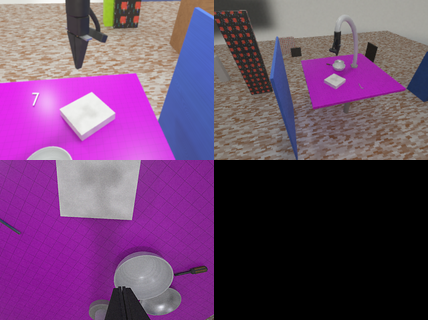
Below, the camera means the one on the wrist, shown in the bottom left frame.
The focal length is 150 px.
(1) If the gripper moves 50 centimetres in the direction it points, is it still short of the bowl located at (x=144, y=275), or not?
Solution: No.
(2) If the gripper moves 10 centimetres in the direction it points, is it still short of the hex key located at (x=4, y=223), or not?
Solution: Yes.
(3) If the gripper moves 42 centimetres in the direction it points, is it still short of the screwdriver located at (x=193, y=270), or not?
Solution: No.
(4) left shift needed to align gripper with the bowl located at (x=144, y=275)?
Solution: No.
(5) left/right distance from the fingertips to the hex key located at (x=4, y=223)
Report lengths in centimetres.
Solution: Left: 25.2 centimetres.
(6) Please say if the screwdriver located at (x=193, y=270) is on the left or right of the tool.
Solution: Right.
